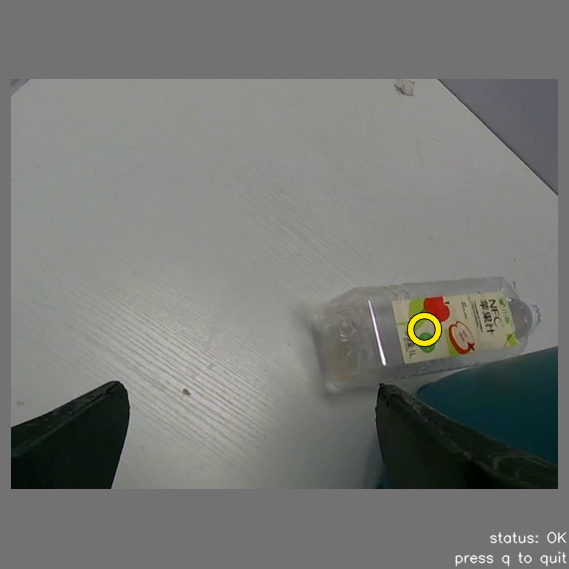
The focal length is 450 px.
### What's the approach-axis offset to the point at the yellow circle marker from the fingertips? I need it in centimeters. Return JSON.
{"result_cm": 15.3}

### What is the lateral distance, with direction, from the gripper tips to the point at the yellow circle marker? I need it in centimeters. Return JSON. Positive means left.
{"left_cm": -13.0}

